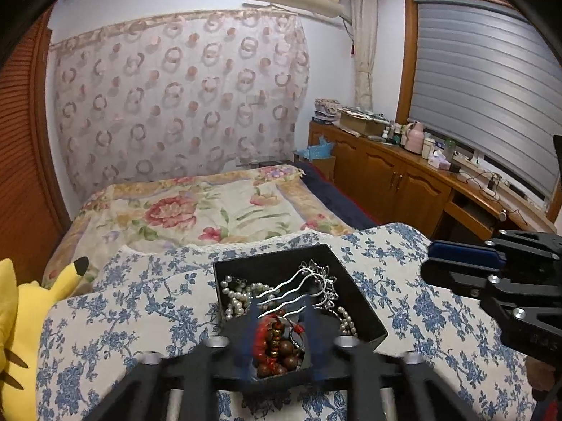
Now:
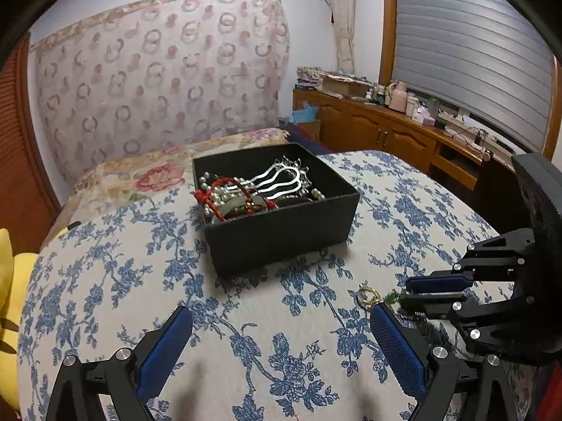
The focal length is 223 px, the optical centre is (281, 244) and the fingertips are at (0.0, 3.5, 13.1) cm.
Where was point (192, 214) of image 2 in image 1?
[213, 316]
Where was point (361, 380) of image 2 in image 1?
out of view
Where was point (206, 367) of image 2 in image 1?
out of view
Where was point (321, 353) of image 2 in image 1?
out of view
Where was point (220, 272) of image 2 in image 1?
[245, 395]
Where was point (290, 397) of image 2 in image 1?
out of view
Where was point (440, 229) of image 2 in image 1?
[453, 329]
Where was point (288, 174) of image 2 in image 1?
[314, 281]
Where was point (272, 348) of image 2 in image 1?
out of view
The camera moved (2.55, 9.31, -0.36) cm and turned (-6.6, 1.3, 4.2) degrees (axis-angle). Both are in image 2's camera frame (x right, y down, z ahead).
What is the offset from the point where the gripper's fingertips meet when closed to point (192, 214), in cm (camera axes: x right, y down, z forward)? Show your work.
Match in image 1: (213, 316)
Lens distortion: too large to triangulate
Estimated depth ≈ 23.9 cm
Right of the camera ≈ -10.2 cm
Down from the camera ≈ -3.4 cm
Offset = (right, down, depth) − fingertips = (-10.2, -3.4, 23.9) − (0.0, 3.5, 13.1) = (-10.2, -6.9, 10.8) cm
Would closing now pinch that exact spot? no
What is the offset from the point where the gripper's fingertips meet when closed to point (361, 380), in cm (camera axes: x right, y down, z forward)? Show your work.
Match in image 1: out of view, so can't triangulate
Estimated depth ≈ 12.2 cm
Right of the camera ≈ 5.4 cm
Down from the camera ≈ 9.2 cm
Offset = (right, down, depth) − fingertips = (5.4, 9.2, 12.2) − (0.0, 3.5, 13.1) = (5.4, 5.7, -0.9) cm
Would closing now pinch that exact spot? no
